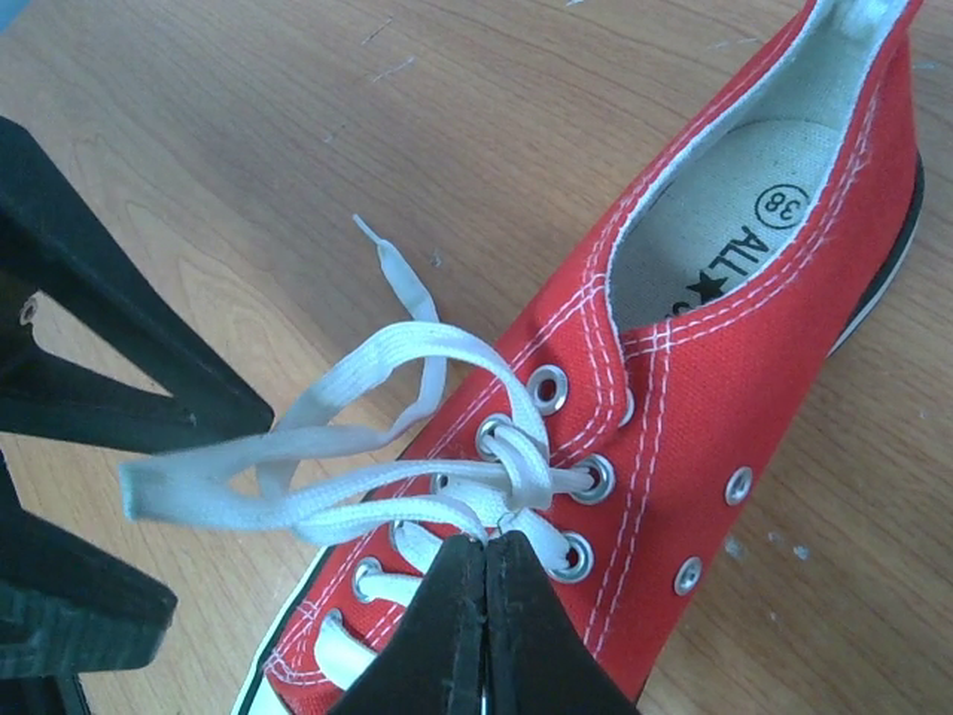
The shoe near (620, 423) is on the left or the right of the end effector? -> Right.
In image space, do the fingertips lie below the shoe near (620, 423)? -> Yes.
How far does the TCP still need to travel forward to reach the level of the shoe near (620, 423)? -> 2.1 cm.
